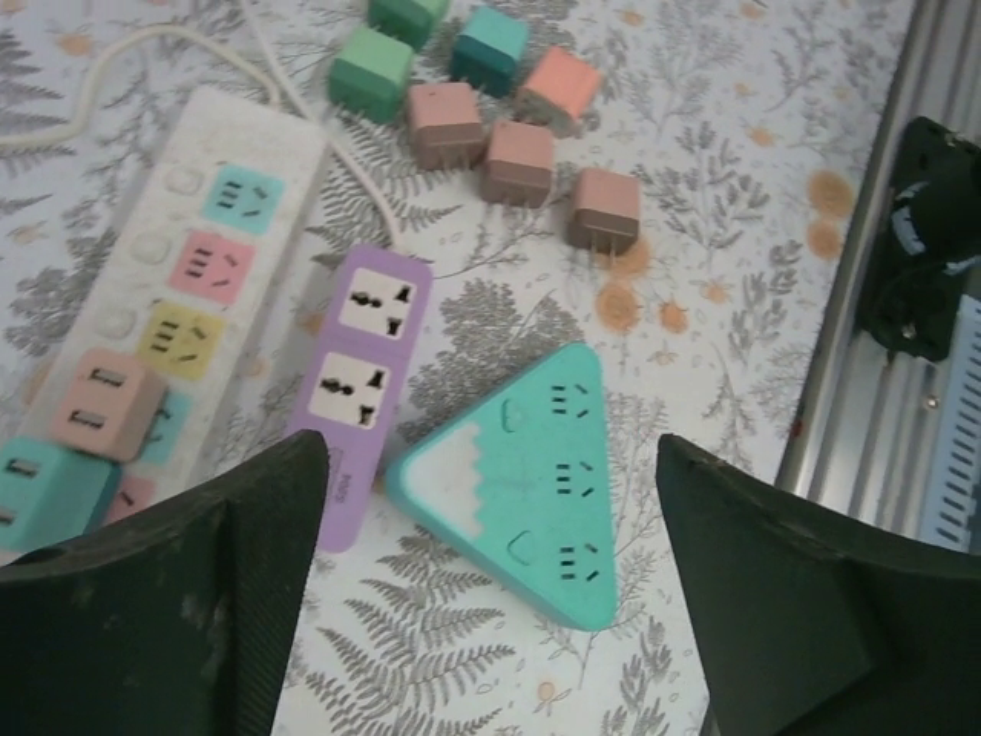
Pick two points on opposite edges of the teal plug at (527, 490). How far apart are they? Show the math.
True size ≈ 11.5 cm
Endpoints: (392, 500), (609, 485)
Apparent size = sqrt((609 - 392)^2 + (500 - 485)^2) = 218 px
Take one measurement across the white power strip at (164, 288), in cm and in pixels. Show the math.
True size ≈ 8.1 cm
Endpoints: (108, 260), (254, 333)
Apparent size = sqrt((254 - 108)^2 + (333 - 260)^2) = 163 px
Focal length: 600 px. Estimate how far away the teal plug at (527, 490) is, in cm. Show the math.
Depth = focal length * true size / apparent size = 600 * 11.5 / 218 = 31.7 cm
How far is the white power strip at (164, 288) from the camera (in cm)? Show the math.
Depth = focal length * true size / apparent size = 600 * 8.1 / 163 = 29.8 cm
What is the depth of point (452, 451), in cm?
29.2
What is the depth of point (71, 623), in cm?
6.1
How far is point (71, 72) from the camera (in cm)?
35.0
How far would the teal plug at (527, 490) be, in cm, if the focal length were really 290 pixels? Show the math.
Depth = focal length * true size / apparent size = 290 * 11.5 / 218 = 15.3 cm
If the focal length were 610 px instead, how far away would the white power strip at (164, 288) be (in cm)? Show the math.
Depth = focal length * true size / apparent size = 610 * 8.1 / 163 = 30.3 cm
